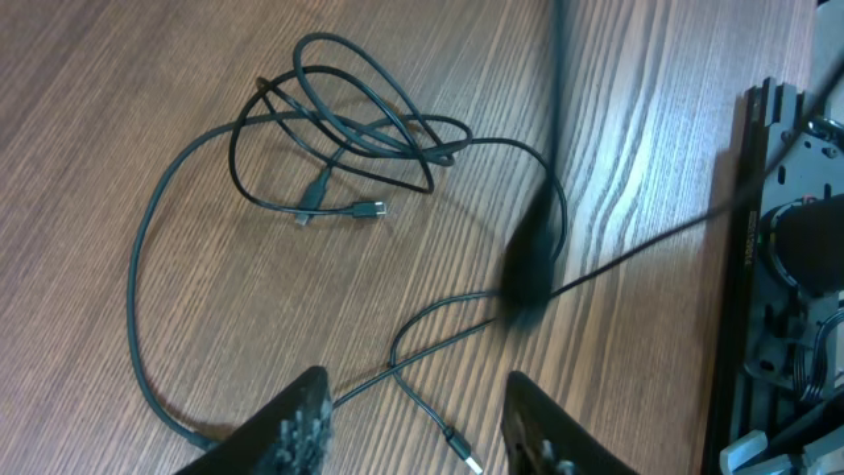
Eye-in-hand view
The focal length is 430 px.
- Is the small plug at pixel 458,443 leftward or rightward of the gripper?
- Right.
- What's the camera's distance to the small plug at pixel 458,443?
- 26.7 centimetres.
